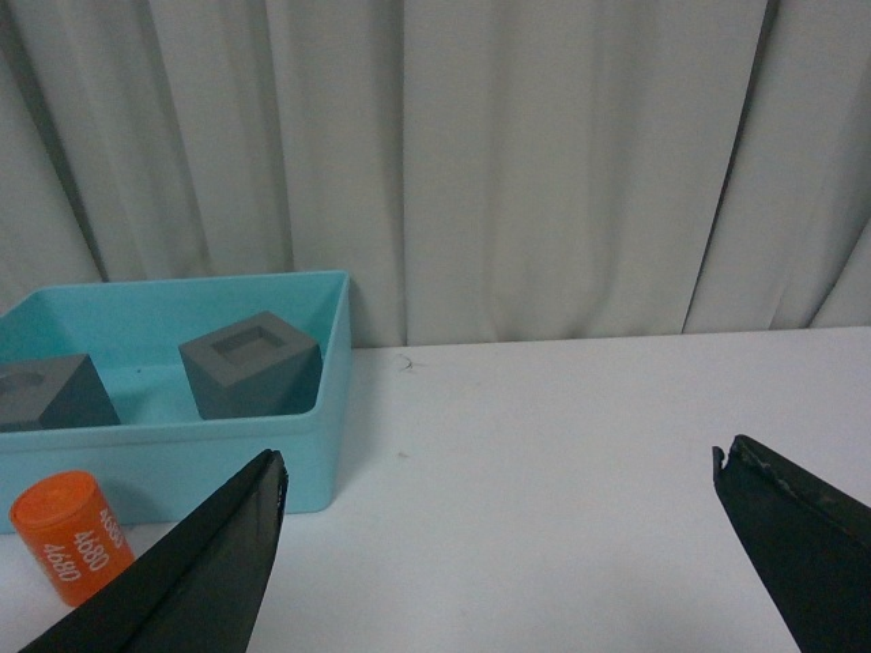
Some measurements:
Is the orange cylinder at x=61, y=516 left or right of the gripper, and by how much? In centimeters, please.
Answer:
Left: 23.2 centimeters.
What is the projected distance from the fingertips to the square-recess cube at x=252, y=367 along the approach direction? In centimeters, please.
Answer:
About 29.4 centimeters.
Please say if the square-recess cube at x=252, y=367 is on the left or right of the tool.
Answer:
Left.
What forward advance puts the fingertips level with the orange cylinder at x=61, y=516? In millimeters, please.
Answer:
About 145 millimeters.
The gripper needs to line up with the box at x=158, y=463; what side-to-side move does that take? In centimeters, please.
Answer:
Left: 20.2 centimeters.
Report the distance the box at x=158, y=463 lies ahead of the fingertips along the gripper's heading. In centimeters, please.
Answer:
About 20.1 centimeters.
